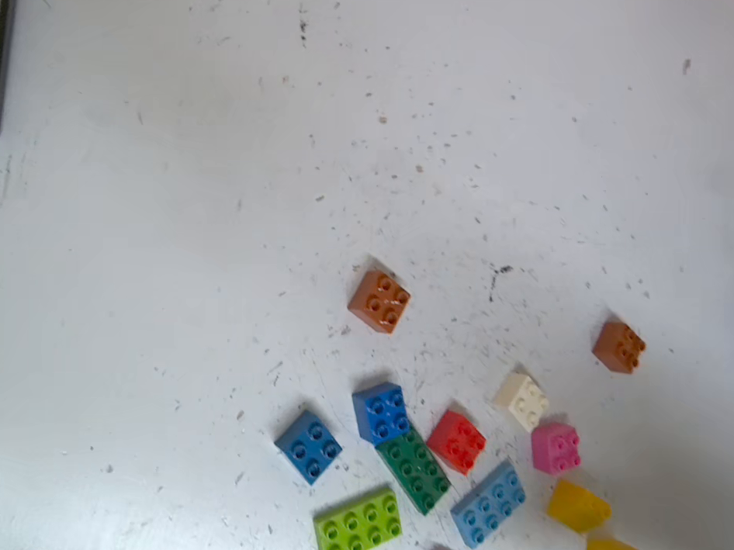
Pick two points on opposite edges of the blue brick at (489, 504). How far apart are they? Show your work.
Actual size ≈ 6.3 cm
Endpoints: (460, 532), (518, 478)
Apparent size = √((518 − 460)² + (532 − 478)²) = 79 px
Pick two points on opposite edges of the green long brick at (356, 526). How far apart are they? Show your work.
Actual size ≈ 6.2 cm
Endpoints: (318, 544), (397, 509)
Apparent size = √((397 − 318)² + (544 − 509)²) = 86 px
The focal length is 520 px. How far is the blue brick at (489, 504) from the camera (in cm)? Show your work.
Distance = focal length × actual size / apparent size = 520 × 6.3 / 79 = 41.5 cm
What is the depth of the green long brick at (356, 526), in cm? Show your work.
Distance = focal length × actual size / apparent size = 520 × 6.2 / 86 = 37.5 cm
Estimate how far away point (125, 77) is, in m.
0.32
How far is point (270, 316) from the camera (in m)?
0.35
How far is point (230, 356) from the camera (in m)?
0.34
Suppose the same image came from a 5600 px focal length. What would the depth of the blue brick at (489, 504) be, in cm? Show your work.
Distance = focal length × actual size / apparent size = 5600 × 6.3 / 79 = 446.6 cm
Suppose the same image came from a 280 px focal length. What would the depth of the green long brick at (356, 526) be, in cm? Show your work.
Distance = focal length × actual size / apparent size = 280 × 6.2 / 86 = 20.2 cm
